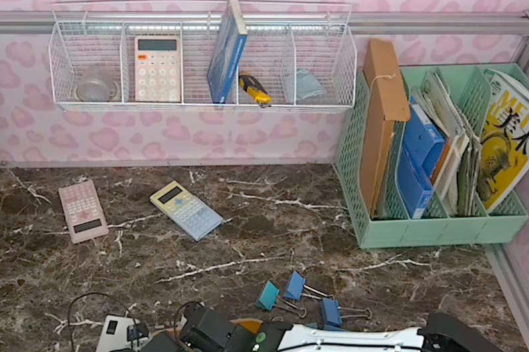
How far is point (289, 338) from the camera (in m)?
0.620
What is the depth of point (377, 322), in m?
0.962
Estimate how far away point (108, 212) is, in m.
1.137
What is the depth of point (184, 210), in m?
1.125
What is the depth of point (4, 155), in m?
1.261
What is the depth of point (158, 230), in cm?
111.0
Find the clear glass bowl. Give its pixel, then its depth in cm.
(91, 91), 98.4 cm
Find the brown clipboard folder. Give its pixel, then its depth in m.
(387, 105), 0.851 m
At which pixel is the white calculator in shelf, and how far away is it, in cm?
(156, 59), 95.5 cm
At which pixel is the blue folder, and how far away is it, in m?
(423, 143), 0.979 m
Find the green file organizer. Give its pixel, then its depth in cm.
(433, 155), 98.1 cm
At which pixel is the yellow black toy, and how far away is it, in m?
(249, 84), 0.975 m
